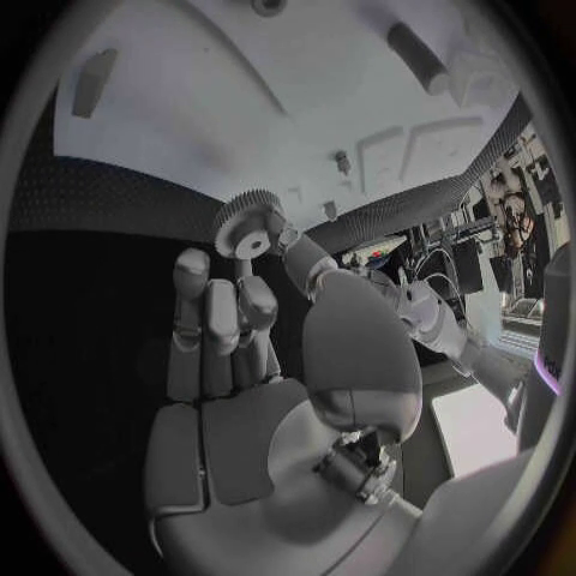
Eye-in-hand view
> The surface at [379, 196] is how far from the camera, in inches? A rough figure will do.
10 in
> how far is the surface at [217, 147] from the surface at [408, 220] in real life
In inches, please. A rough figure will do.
23 in
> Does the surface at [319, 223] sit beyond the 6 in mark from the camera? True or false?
true
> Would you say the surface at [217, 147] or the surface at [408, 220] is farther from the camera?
the surface at [408, 220]
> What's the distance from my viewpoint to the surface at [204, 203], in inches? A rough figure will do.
7 in
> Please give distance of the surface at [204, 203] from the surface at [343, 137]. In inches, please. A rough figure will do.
7 in
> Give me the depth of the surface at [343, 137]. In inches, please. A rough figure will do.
5 in
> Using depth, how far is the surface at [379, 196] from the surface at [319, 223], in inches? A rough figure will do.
5 in
